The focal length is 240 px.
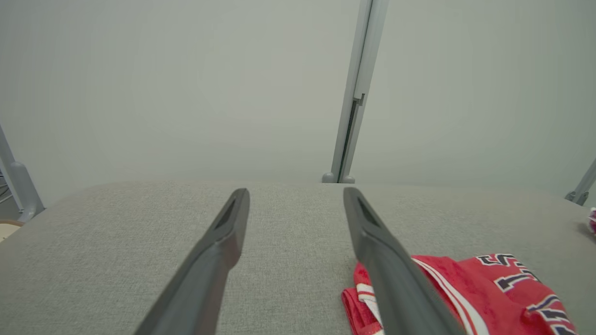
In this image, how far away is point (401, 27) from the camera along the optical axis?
62.8 centimetres

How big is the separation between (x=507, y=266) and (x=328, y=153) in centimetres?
57.8

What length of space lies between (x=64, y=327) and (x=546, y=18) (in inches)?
45.79

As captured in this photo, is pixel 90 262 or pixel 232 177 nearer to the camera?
pixel 90 262

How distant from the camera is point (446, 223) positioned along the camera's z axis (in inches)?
14.09

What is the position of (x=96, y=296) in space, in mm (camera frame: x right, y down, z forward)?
(-190, 121, 213)

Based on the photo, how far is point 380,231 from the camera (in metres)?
0.078

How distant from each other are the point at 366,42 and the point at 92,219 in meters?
0.705

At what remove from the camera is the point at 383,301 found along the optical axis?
6.6 centimetres

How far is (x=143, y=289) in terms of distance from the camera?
223 millimetres

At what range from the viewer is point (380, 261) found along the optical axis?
70mm

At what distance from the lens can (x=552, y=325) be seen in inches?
6.28

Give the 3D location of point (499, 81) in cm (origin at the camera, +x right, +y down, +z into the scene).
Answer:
(62.2, -26.7, 70.2)

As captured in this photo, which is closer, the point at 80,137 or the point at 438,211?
the point at 438,211

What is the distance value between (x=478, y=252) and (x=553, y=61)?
2.650ft

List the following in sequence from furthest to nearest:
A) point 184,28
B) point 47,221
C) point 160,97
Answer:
point 160,97 > point 184,28 > point 47,221

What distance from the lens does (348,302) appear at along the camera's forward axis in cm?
21.3

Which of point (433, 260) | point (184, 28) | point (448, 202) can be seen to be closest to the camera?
point (433, 260)

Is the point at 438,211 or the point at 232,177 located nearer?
the point at 438,211

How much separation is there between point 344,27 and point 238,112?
370 mm

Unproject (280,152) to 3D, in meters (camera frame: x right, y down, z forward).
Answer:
(-0.054, -0.049, 0.765)

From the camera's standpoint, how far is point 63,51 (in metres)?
0.592

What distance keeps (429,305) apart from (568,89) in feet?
3.727
